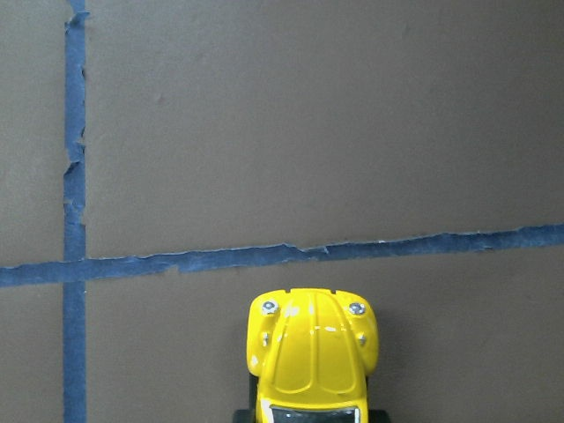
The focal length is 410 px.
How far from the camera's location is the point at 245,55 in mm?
206

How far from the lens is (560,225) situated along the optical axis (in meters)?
0.191

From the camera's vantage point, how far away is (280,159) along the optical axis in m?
0.197

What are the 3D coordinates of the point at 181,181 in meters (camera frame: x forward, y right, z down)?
(0.196, -0.048, -0.015)

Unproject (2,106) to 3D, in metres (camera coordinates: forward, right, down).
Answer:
(0.202, -0.139, -0.053)

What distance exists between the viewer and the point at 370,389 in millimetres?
179

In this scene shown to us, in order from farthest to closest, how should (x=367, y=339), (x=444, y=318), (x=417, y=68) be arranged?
(x=417, y=68) > (x=444, y=318) > (x=367, y=339)

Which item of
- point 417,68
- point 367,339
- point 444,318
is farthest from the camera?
point 417,68

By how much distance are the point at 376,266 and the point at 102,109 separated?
153mm

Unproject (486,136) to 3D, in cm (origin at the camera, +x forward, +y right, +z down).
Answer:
(19.8, 9.9, -3.7)

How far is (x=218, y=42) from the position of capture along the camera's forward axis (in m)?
0.207

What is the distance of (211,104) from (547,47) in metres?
0.172

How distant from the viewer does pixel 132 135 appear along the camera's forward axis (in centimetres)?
20.0

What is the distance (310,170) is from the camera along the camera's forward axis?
0.196 metres

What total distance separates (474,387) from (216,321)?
4.63 inches

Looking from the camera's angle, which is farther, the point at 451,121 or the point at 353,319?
the point at 451,121

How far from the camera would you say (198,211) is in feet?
0.633

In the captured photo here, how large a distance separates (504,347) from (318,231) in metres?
0.097

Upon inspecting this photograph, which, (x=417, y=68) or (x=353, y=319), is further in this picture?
(x=417, y=68)

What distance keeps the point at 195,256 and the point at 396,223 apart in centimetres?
9.5

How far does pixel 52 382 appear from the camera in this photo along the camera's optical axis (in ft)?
0.592

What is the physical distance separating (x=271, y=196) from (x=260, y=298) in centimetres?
5.3

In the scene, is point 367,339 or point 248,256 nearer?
point 367,339
